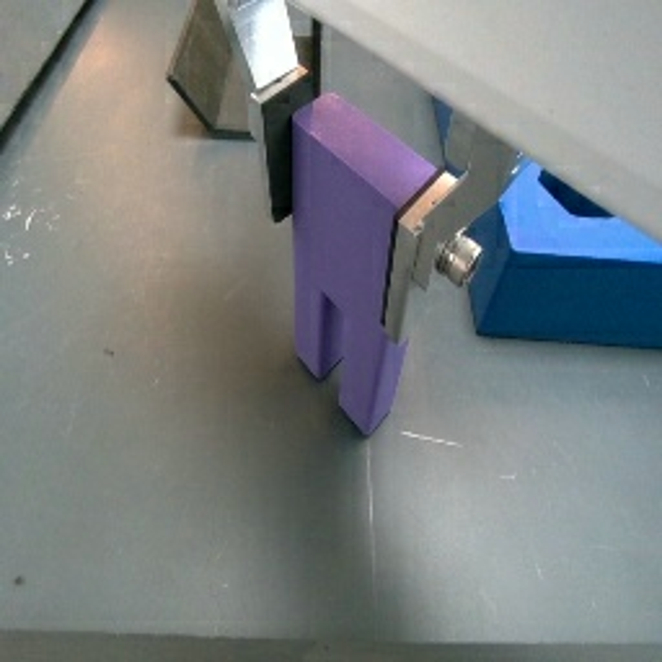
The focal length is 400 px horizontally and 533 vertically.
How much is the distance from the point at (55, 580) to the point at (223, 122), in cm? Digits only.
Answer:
24.0
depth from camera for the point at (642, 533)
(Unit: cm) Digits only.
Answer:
17.8
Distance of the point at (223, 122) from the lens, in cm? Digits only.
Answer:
30.1
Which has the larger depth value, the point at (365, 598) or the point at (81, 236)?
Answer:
point at (81, 236)
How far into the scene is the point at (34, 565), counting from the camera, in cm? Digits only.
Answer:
16.1
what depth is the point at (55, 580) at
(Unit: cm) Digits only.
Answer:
15.9
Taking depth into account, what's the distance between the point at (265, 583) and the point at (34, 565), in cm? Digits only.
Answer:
9.3
